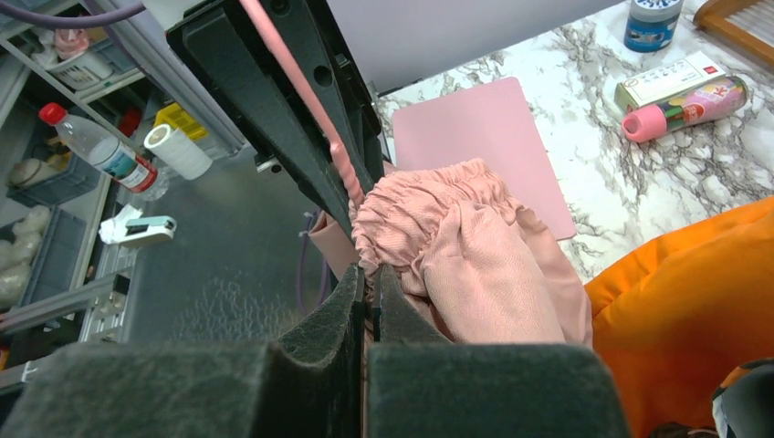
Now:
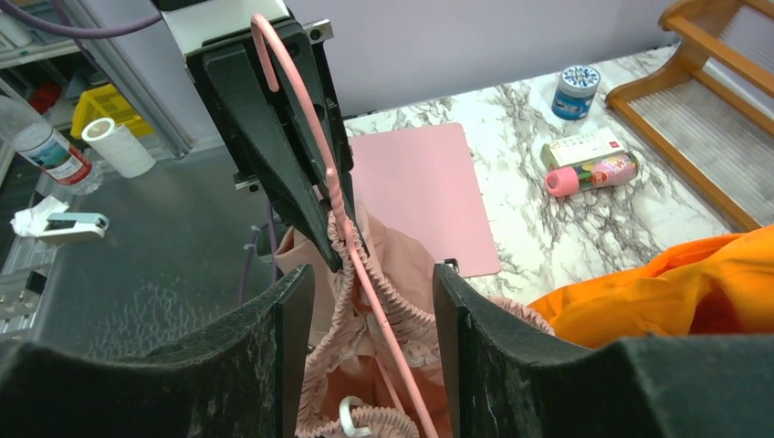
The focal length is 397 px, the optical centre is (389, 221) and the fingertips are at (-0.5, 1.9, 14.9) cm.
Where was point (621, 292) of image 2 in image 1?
[746, 230]
